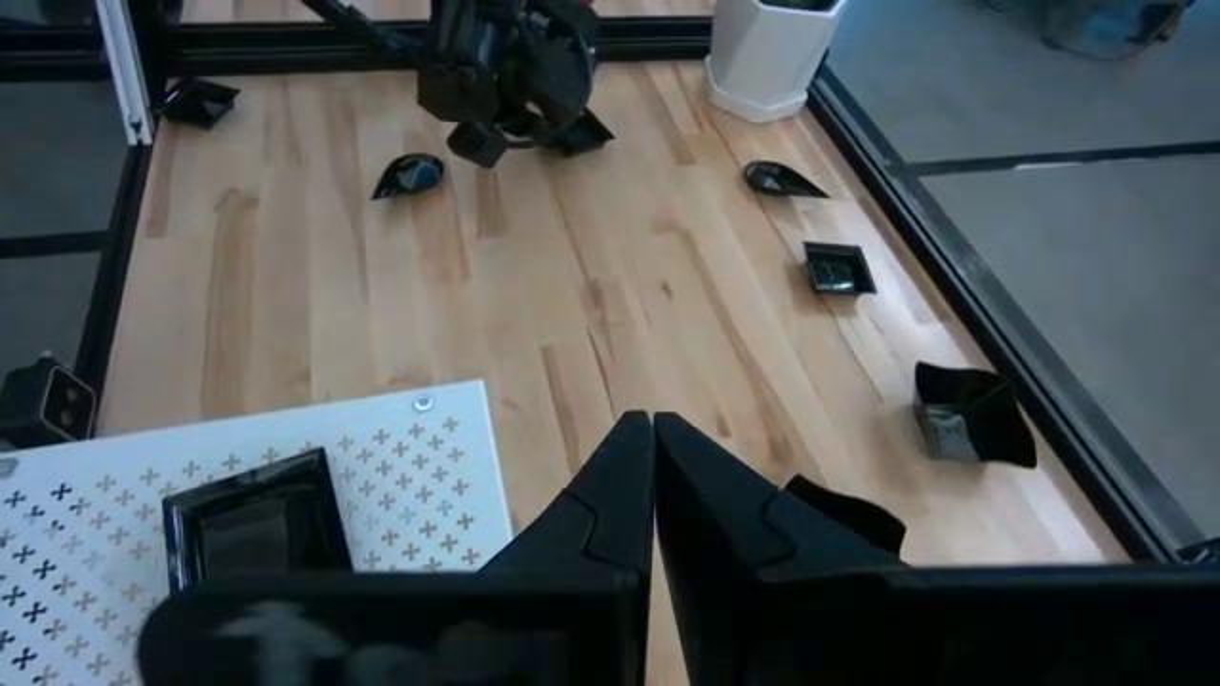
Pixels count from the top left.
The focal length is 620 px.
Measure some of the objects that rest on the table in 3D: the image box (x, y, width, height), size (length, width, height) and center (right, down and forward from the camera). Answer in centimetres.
small black square dish: [913, 362, 124, 107]; [8.1, 7.9, 3.4]; [29.1, 6.5, 50.7] cm
small black square dish: [804, 242, 71, 53]; [5.9, 5.5, 1.5]; [22.0, -6.8, 60.2] cm

